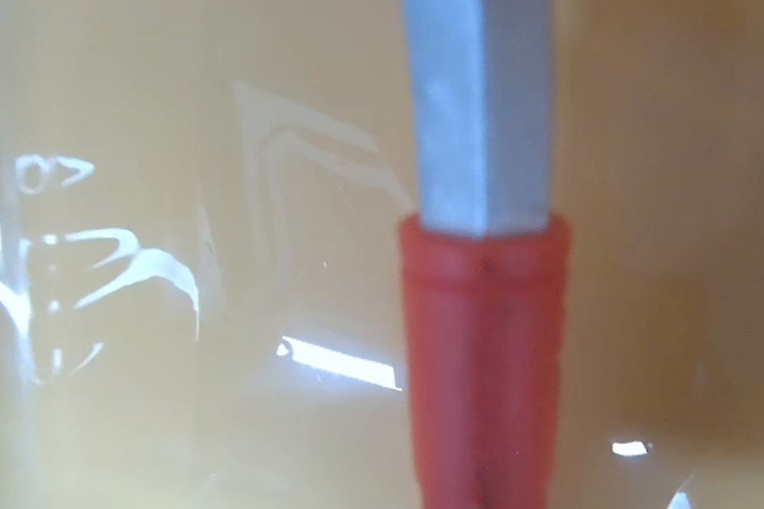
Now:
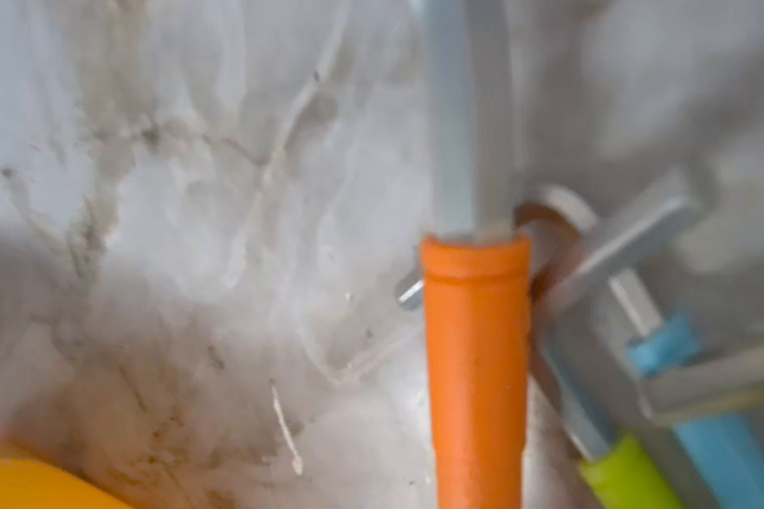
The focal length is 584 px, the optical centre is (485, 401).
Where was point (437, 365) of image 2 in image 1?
moved
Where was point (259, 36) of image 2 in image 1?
out of view
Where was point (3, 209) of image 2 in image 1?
out of view
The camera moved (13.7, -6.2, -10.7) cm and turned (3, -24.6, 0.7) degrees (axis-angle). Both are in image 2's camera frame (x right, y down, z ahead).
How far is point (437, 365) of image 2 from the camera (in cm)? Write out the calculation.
In image 1: it moved, so can't triangulate
Depth ≈ 6.5 cm
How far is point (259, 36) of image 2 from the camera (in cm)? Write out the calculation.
In image 1: out of view, so can't triangulate
Depth ≈ 7.6 cm
